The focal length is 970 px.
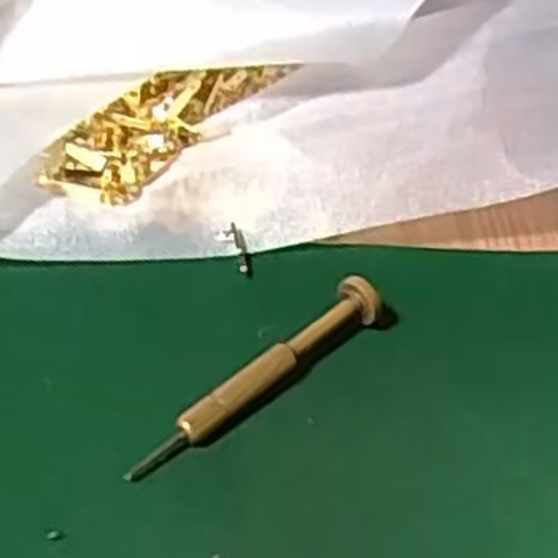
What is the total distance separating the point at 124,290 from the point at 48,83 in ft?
0.28

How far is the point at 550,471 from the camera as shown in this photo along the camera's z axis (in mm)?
277

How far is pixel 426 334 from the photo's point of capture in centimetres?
30.7

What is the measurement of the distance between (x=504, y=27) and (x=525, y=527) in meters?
0.19

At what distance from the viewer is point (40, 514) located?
253 mm

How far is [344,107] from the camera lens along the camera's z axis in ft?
1.14

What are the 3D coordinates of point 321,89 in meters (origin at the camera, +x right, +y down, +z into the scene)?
(0.015, -0.067, 0.358)

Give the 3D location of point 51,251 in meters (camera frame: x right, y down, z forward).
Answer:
(-0.073, -0.008, 0.313)

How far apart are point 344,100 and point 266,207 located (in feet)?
0.17

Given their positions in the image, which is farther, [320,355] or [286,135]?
[286,135]

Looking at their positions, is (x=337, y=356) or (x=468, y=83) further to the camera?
(x=468, y=83)

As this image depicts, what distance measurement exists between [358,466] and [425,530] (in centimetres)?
2.6

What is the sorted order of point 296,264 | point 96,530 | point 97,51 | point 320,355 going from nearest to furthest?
point 96,530
point 320,355
point 296,264
point 97,51

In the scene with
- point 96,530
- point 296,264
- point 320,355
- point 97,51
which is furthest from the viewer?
point 97,51

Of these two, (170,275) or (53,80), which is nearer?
(170,275)

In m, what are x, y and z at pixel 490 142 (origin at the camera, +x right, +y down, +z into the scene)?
(0.070, -0.045, 0.331)

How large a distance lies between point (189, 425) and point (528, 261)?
134 mm

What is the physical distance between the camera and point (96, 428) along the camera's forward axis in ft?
0.90

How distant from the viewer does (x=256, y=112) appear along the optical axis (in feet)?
1.17

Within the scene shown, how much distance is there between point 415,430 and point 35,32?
201 millimetres

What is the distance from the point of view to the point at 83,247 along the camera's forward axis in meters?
0.32

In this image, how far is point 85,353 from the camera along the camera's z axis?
29.0 cm

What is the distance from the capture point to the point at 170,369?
0.959 ft
